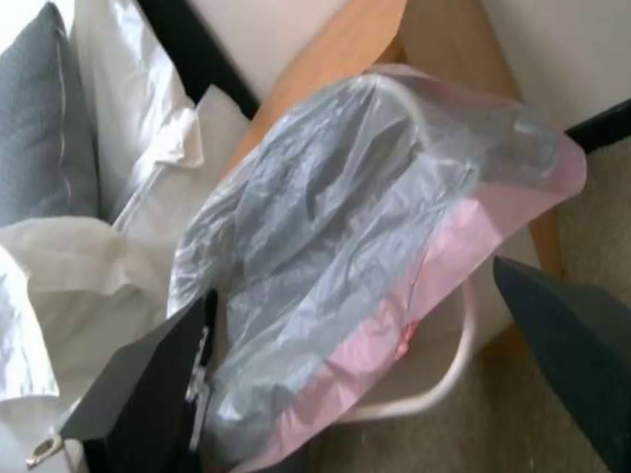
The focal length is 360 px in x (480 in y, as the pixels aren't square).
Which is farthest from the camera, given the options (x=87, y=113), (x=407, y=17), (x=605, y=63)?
(x=87, y=113)

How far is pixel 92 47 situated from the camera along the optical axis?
2.272ft

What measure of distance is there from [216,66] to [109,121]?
0.776ft

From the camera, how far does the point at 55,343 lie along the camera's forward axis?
44.3 cm

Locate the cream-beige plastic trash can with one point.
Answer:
(443,349)

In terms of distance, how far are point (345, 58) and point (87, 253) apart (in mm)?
379

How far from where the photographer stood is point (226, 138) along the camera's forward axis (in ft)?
2.48

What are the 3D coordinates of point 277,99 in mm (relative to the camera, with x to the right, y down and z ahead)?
(-68, -187, 657)

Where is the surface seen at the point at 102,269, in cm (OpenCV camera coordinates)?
(-27.7, 3.2, 47.3)

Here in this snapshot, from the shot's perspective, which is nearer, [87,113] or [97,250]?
[97,250]

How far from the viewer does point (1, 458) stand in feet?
1.35

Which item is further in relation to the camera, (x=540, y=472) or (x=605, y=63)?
(x=605, y=63)

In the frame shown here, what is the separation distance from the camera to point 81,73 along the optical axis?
693 mm

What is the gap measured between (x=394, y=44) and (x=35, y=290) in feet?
1.39

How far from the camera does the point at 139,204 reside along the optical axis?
62.1 centimetres

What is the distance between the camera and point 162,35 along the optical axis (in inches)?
30.21

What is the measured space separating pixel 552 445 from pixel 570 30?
0.49 m

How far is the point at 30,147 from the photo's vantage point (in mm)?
613
